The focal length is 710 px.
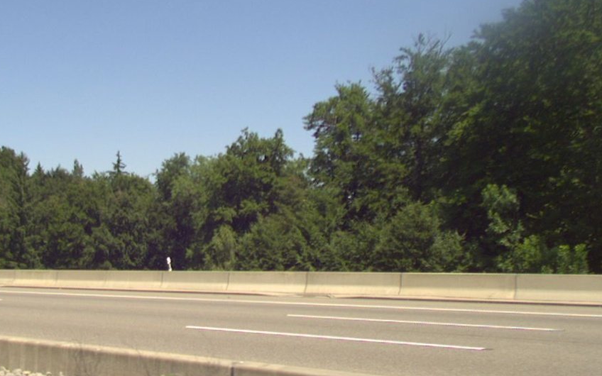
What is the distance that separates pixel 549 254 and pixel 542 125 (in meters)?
9.59

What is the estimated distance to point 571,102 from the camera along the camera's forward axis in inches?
2071

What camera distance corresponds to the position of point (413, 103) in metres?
69.0

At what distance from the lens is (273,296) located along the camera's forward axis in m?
25.6

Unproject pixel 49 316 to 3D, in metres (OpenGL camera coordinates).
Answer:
(-6.32, -3.12, -17.03)

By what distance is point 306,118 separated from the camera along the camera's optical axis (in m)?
80.2

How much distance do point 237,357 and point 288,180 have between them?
57.9 meters

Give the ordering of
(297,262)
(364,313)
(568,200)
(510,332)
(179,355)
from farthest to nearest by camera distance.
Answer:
(297,262), (568,200), (364,313), (510,332), (179,355)

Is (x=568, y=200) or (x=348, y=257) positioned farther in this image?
(x=348, y=257)

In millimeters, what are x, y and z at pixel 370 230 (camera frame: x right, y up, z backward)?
(5372, -3331, -58712)

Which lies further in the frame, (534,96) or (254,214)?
(254,214)

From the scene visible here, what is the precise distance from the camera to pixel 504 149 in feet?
177

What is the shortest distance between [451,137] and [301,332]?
1750 inches

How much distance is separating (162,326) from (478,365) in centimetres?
700

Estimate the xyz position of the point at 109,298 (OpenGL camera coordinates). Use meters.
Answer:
(-6.76, -3.81, -24.41)

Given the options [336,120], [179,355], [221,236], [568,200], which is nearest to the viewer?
[179,355]

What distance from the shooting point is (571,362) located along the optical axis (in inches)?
398

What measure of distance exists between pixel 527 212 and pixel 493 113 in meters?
7.15

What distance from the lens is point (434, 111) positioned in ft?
224

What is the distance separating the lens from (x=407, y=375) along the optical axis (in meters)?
8.73

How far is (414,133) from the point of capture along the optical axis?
227 feet

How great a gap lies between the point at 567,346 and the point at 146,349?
6561mm
